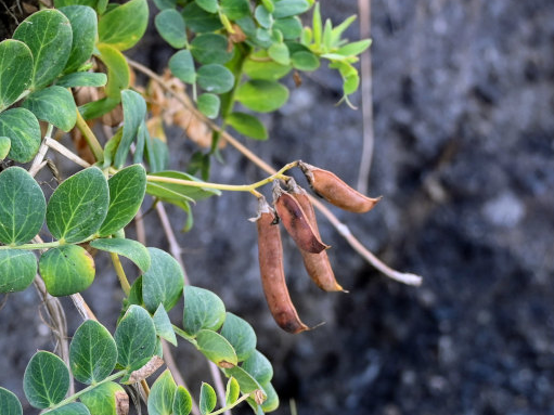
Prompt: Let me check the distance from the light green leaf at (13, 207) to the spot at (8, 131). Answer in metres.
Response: Just about 0.03 m.

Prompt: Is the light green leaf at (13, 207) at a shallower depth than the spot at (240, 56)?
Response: Yes.

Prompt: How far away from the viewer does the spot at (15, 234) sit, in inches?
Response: Around 16 in.

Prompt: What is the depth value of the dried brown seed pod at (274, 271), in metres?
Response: Close to 0.44 m.

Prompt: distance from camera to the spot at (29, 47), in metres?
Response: 0.41 m or so.

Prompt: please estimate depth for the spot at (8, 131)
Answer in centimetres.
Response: 41 cm from the camera.

